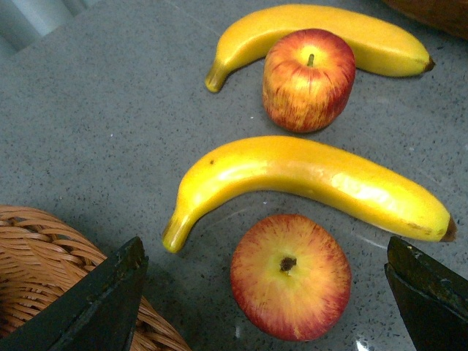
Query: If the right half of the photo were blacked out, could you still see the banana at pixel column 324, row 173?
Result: No.
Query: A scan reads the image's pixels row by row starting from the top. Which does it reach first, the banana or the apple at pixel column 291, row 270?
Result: The banana.
